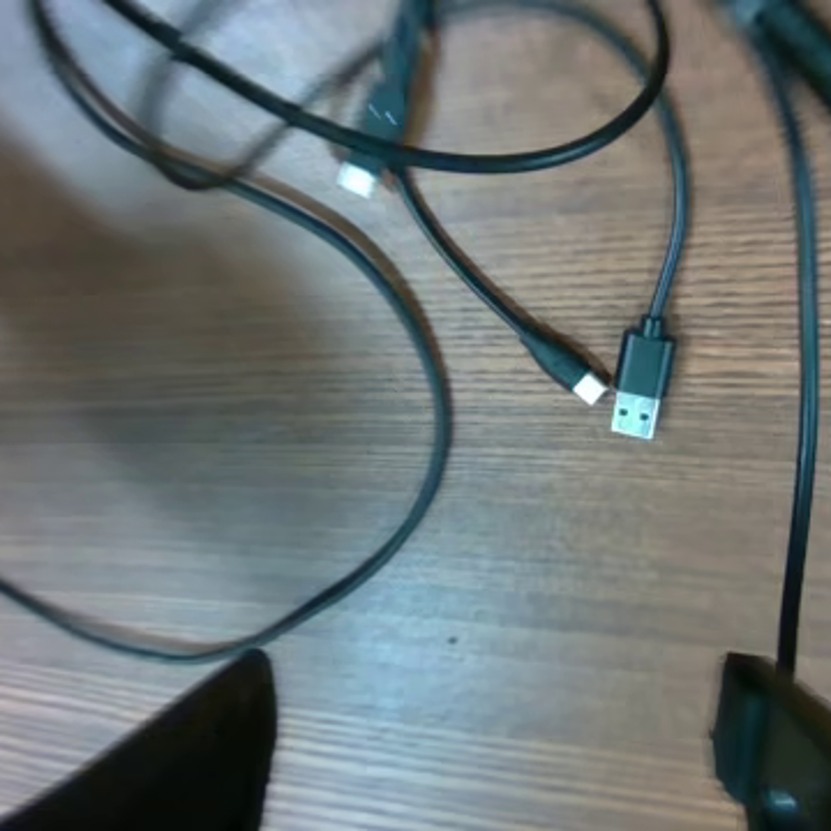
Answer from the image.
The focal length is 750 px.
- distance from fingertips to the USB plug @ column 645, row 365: 132 millimeters
